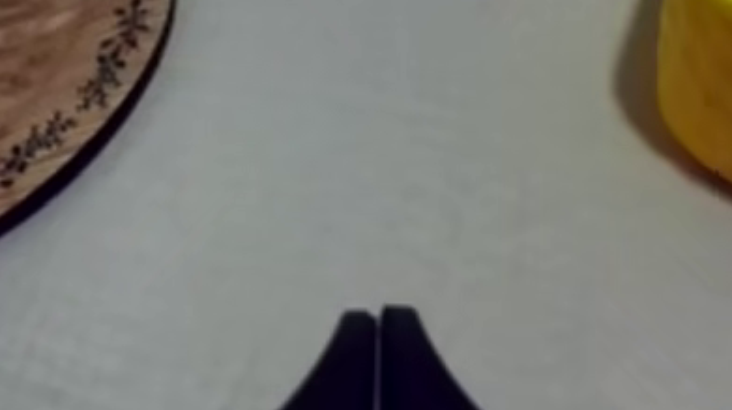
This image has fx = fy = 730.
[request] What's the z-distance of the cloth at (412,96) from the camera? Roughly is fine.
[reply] ~33 cm
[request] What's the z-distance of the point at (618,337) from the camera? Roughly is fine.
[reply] ~27 cm
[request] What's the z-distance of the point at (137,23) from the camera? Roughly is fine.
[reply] ~34 cm
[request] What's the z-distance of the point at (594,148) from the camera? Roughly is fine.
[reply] ~32 cm
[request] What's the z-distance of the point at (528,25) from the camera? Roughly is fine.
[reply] ~36 cm
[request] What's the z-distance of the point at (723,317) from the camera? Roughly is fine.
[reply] ~27 cm
